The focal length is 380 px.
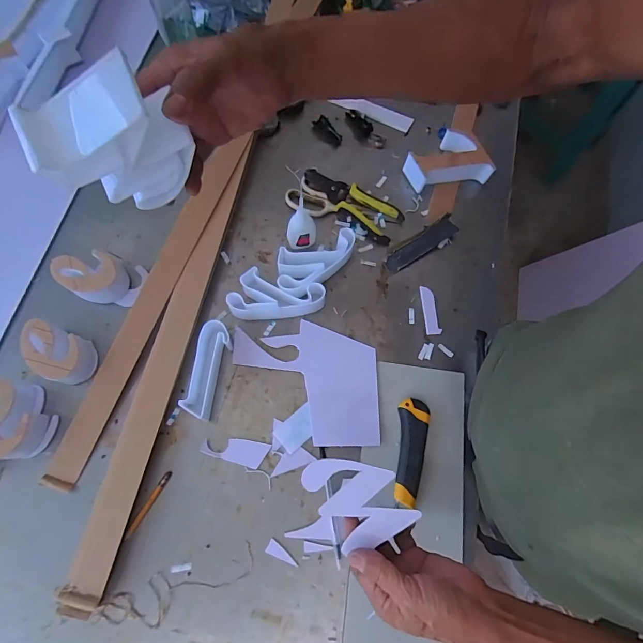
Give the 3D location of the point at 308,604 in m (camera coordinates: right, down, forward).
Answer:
(-0.015, 0.339, 0.459)

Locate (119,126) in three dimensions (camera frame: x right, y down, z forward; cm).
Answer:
(-11.5, -11.1, 21.8)

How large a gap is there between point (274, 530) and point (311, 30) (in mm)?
522

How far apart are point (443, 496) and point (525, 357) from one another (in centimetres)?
23.7

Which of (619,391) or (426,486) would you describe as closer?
(619,391)

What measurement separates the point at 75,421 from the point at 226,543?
0.849 ft

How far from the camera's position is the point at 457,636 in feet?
1.049

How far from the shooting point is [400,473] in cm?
49.3

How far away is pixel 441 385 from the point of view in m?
0.550

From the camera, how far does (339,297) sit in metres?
0.587

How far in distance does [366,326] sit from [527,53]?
0.358 meters

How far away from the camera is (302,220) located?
56.7cm

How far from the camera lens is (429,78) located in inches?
13.64

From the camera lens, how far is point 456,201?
0.669 meters

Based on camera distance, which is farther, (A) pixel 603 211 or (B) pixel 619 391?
(A) pixel 603 211

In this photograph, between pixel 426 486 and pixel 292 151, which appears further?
pixel 292 151

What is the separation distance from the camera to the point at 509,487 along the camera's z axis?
34.8 cm

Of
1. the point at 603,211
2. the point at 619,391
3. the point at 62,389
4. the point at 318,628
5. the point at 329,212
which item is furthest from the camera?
the point at 603,211

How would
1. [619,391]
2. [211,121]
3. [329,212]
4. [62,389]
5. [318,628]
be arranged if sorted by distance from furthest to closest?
[329,212] > [62,389] > [318,628] > [211,121] > [619,391]

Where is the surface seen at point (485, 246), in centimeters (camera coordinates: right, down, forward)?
(27.1, -12.4, 63.5)

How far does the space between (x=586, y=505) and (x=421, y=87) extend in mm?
367

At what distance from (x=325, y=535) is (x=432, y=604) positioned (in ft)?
0.591

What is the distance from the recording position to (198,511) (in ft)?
1.591
